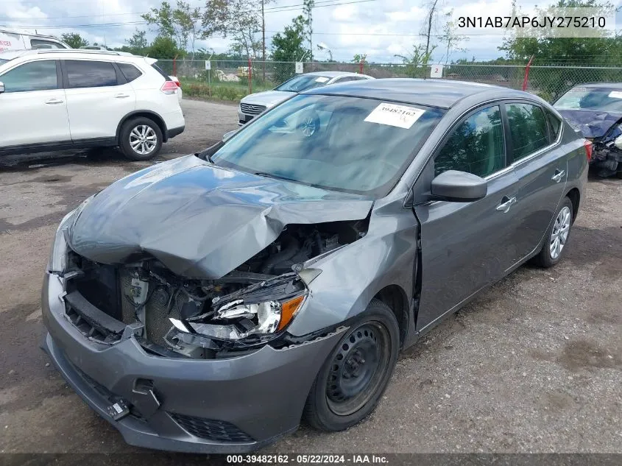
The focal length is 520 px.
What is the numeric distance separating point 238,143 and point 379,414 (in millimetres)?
2115

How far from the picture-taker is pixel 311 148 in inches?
134

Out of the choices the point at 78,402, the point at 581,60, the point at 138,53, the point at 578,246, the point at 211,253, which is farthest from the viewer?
the point at 138,53

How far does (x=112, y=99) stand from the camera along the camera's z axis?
8758 mm

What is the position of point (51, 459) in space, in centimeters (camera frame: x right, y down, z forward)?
(-125, 110, 252)

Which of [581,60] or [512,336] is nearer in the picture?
[512,336]

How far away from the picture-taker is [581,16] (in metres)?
17.3

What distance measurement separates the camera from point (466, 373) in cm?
335

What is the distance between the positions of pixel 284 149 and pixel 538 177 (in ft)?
6.70

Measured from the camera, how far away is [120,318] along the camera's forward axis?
2.64m

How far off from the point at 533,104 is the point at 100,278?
3637 mm

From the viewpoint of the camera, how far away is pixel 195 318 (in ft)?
7.59

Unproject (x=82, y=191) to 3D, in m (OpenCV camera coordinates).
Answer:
(-3.19, -0.58, 7.25)

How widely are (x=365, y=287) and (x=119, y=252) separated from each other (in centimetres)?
118

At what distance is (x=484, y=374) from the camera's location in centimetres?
335

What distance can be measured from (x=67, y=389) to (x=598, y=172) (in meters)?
9.64

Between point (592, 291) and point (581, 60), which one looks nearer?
point (592, 291)

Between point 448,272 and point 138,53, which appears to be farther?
point 138,53

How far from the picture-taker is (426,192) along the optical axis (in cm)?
302

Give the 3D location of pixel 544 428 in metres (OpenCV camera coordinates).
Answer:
(1.29, 1.08, 2.86)

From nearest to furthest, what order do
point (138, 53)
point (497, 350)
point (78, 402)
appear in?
point (78, 402), point (497, 350), point (138, 53)

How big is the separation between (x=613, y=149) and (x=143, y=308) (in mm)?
8698

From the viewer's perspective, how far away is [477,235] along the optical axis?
11.2 ft
